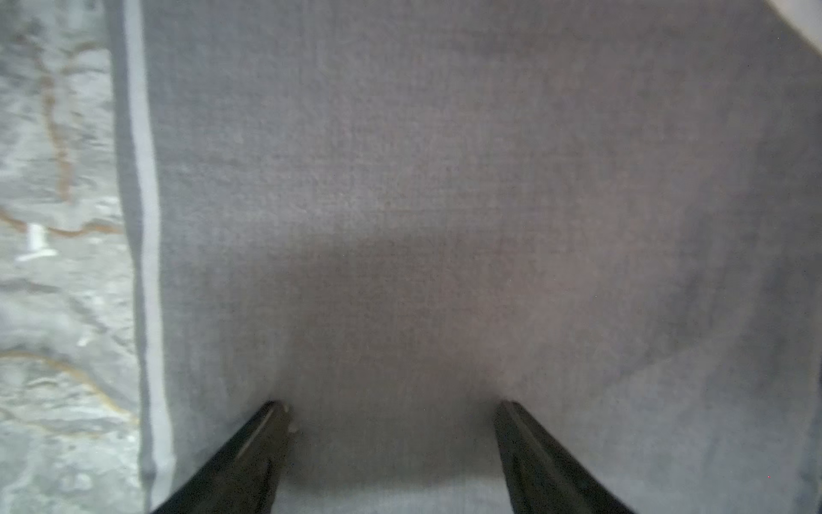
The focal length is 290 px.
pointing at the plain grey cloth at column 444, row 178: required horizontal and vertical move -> You'd go 1.4 cm to the right and 6.7 cm up.
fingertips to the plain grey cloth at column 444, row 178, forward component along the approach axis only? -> I'd say 3.1 cm.
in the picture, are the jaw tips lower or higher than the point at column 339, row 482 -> In the picture, the jaw tips appear higher than the point at column 339, row 482.
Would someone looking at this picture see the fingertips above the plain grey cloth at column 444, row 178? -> No.
